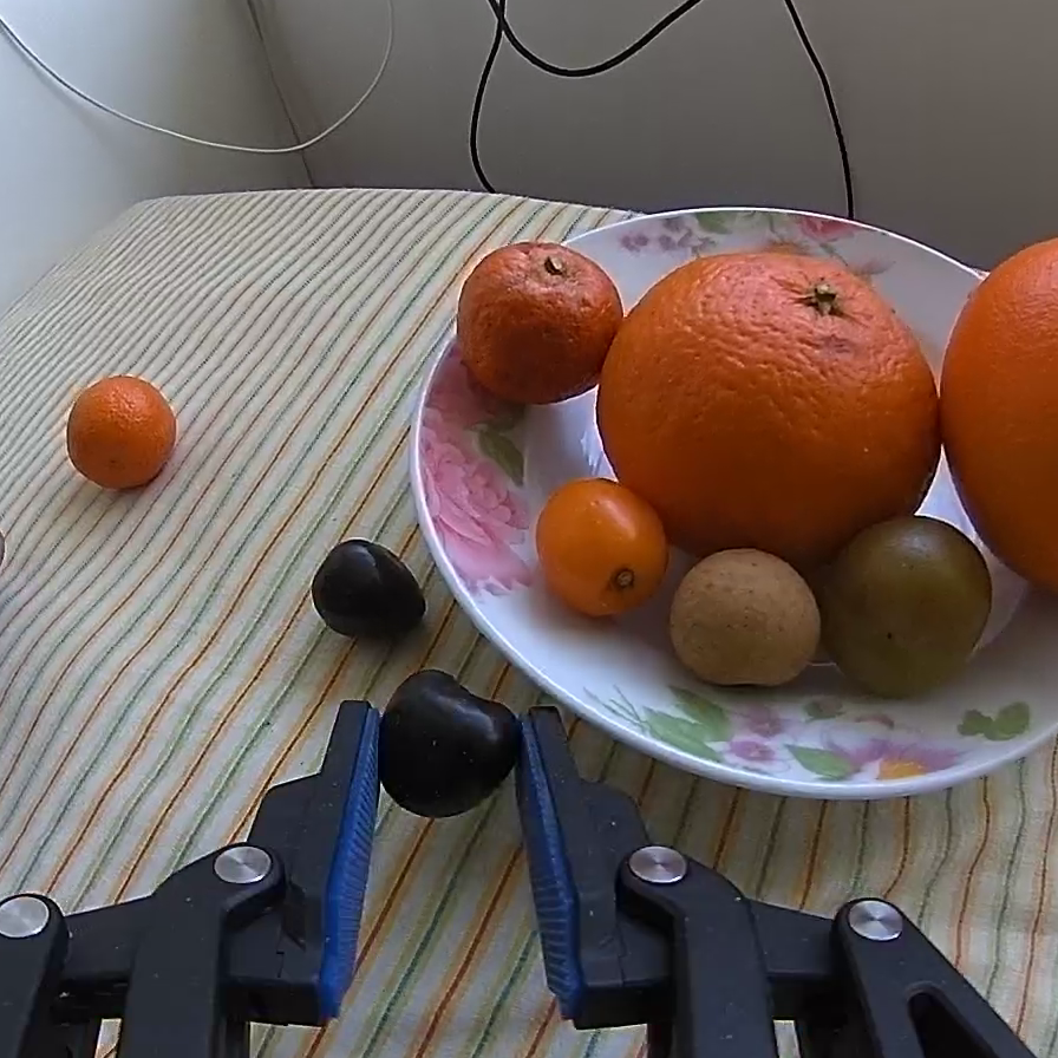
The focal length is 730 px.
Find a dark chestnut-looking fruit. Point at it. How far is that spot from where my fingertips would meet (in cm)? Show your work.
Where the fingertips would meet: at (445, 742), depth ≈ 12.9 cm
Dark chestnut-looking fruit: at (367, 589), depth ≈ 15.5 cm
Ahead = object depth − fingertip depth = 15.5 − 12.9 = 2.6 cm
Right of the fingertips ≈ -1.6 cm
Down from the fingertips ≈ -2.6 cm
Straight-line distance = √(ahead² + right² + down²) = √(2.6² + (-1.6)² + (-2.6)²) = 4.0 cm
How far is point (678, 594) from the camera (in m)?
0.119
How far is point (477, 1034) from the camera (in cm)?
10.6
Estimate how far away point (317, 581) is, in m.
0.159
